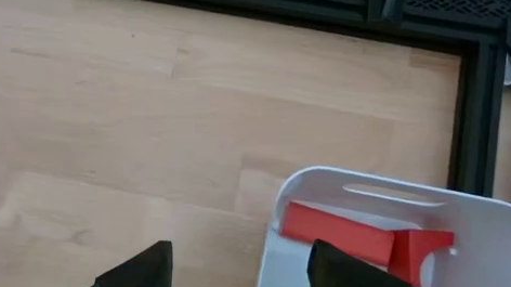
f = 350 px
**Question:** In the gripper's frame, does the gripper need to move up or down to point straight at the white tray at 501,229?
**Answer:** down

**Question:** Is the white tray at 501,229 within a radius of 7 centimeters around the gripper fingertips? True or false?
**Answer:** false

